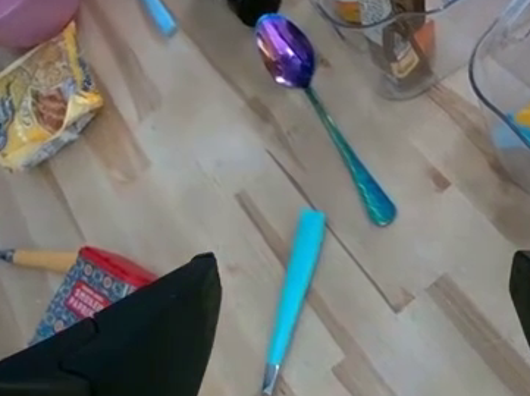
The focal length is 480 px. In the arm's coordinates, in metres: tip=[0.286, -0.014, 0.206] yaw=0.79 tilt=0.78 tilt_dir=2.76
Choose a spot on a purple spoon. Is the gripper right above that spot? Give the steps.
Purple spoon: at (287, 52)
Spot straight below the gripper: (473, 338)
Gap right in the image ≈ -0.122 m
Gap up in the image ≈ 0.221 m
Image right, in the arm's axes = (cos(yaw), sin(yaw)) = (cos(0.79), sin(0.79)) = (0.704, 0.710)
Image up, in the arm's axes = (-sin(yaw), cos(yaw)) = (-0.710, 0.704)
Move = gap right * image right + gap up * image up = -0.122 * (0.704, 0.710) + 0.221 * (-0.710, 0.704) = (-0.243, 0.069) m
Target = tip + move = (0.286, -0.014) + (-0.243, 0.069) = (0.043, 0.055) m
Length of the move = sqrt((-0.243)^2 + 0.069^2) = 0.253 m
Lined up (within 0.02 m)? 0.253 >= 0.02, so no
